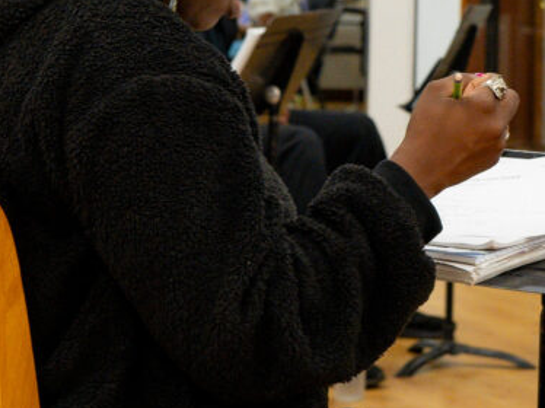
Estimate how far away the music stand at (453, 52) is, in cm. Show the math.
Edge pixels: (484, 0), (411, 110)
True size ≈ 36.8 cm
Size in pixels = √((484 - 411)² + (110 - 0)²) = 132 px
Focal length ≈ 1560 px
Depth = focal length · true size / size in pixels = 1560 · 36.8 / 132 = 434.9 cm
